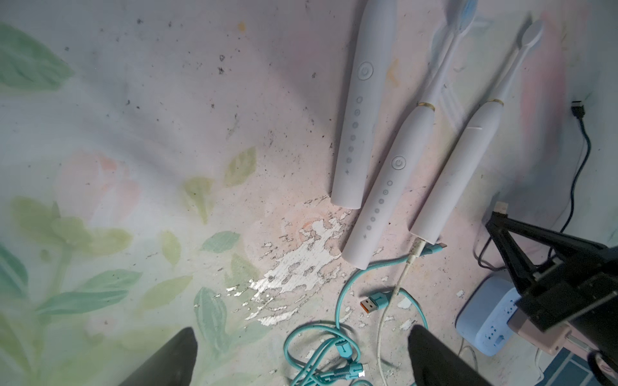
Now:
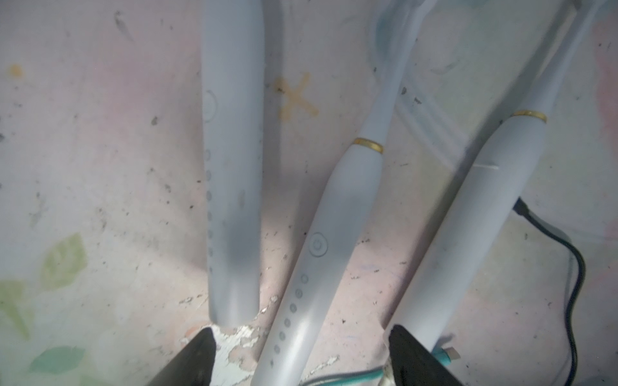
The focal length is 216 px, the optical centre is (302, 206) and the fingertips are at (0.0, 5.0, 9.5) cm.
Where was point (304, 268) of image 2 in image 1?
[389, 177]
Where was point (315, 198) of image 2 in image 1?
[389, 138]
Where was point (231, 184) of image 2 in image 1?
[370, 118]
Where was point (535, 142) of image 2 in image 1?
[497, 117]
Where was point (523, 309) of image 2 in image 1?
[475, 222]
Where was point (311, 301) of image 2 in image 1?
[391, 198]
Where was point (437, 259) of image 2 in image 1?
[447, 180]
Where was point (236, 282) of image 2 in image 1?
[359, 180]
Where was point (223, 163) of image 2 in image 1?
[368, 106]
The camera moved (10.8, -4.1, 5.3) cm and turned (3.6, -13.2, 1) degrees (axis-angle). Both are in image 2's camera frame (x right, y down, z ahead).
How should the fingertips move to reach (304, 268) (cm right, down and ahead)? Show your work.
Same point in image 1: (389, 177)
Lens distortion: small
Without the rotation = (389, 177) rotated by (-3.6, 13.2, -1) degrees = (453, 186)
Parallax in x = 453 − 304 = 149 px
Pixels from centre = 453 − 302 = 151 px
Depth = (focal length × move right − pixels from centre × move ahead) / parallax = (216 × 10.8 − 151 × 5.3) / 149 = (2332.8 − 800.3) / 149 = 1532.5 / 149 = 10.3 cm
Right of the camera ≈ 0.1 cm
Down from the camera ≈ 2.8 cm
From the fingertips = (right, down, depth) − fingertips = (0.1, 2.8, 10.3) − (0.0, 5.0, 9.5) = (0.1, -2.2, 0.8) cm
If I closed now, would that point be between the fingertips? no
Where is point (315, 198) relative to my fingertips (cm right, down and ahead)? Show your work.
Same point in image 1: (389, 138)
Lens distortion: small
Without the rotation = (389, 138) rotated by (-3.6, 13.2, -1) degrees = (450, 143)
Parallax in x = 450 − 315 = 135 px
Pixels from centre = 450 − 302 = 148 px
Depth = (focal length × move right − pixels from centre × move ahead) / parallax = (216 × 10.8 − 148 × 5.3) / 135 = (2332.8 − 784.4) / 135 = 1548.4 / 135 = 11.5 cm
Right of the camera = (x − centre x) × depth / focal length = (315 − 302) × 11.5 / 216 = 0.7 cm
Down from the camera = (y − centre y) × depth / focal length = (198 − 206) × 11.5 / 216 = -0.4 cm
From the fingertips = (right, down, depth) − fingertips = (0.7, -0.4, 11.5) − (0.0, 5.0, 9.5) = (0.7, -5.4, 2.0) cm
If I closed now, would that point be between the fingertips? no
